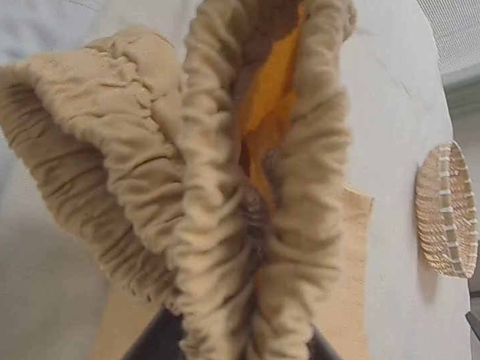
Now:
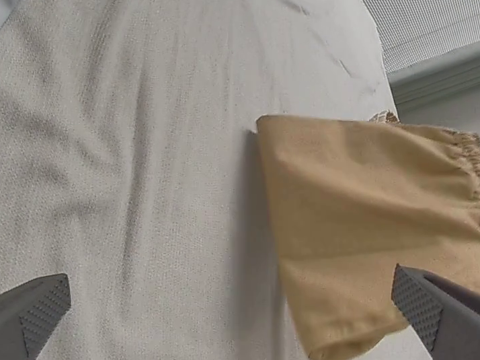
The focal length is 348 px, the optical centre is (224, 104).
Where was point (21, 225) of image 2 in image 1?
out of view
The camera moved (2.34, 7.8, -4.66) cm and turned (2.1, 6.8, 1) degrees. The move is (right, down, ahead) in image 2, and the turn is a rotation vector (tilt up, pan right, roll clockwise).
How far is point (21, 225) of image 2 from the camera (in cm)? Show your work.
Match in image 1: out of view, so can't triangulate
Estimated depth ≈ 18.1 cm
